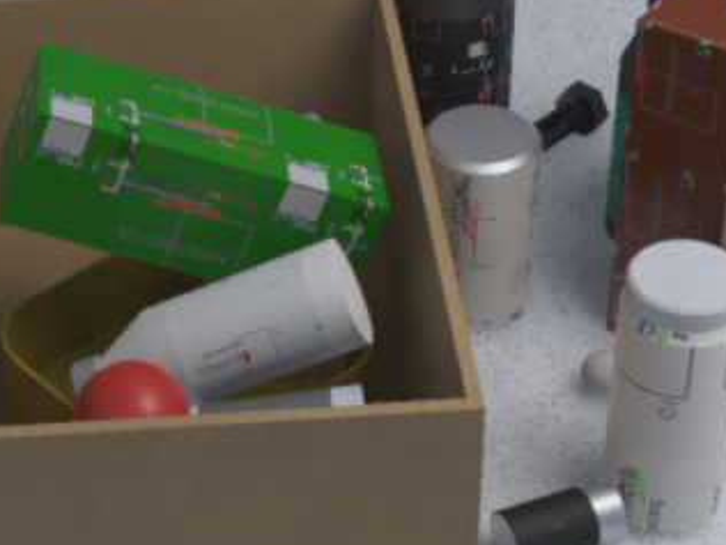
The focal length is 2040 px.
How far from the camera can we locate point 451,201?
1161 millimetres

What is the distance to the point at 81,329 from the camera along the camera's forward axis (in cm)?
119.1

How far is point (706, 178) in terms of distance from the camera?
1.117 m

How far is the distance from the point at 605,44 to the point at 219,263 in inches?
18.82

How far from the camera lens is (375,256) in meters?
1.271

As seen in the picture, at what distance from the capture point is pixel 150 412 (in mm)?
946

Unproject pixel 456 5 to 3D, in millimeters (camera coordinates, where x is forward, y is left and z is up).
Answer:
(1199, -54, 155)

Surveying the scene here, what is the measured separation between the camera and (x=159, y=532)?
3.118ft

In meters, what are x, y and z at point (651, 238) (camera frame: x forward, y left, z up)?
(1.163, -0.159, 0.019)

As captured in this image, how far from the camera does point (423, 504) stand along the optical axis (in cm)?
95.6

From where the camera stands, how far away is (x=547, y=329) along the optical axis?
4.011ft

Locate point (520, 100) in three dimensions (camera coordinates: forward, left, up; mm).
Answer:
(1407, -106, 117)

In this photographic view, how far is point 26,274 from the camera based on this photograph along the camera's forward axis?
1.256 meters
